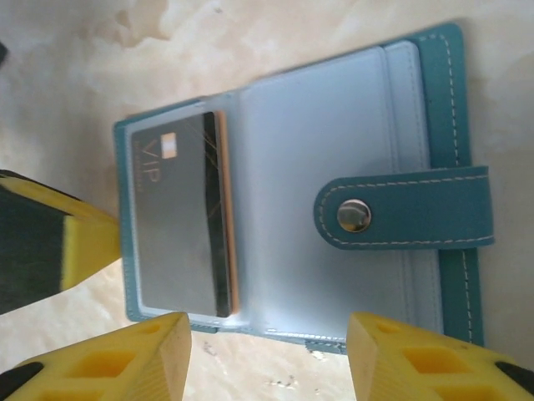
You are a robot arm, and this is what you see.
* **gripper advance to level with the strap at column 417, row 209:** 1.5 centimeters
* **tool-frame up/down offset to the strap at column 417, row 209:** 3.0 centimeters up
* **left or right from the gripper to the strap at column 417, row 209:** right
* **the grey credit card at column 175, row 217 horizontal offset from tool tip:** 4.1 centimeters left
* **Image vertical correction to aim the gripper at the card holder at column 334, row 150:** up
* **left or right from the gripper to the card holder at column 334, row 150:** right
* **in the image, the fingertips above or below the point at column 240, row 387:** above
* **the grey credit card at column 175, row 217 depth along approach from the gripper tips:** 6.1 centimeters
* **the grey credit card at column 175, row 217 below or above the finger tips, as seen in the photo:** above
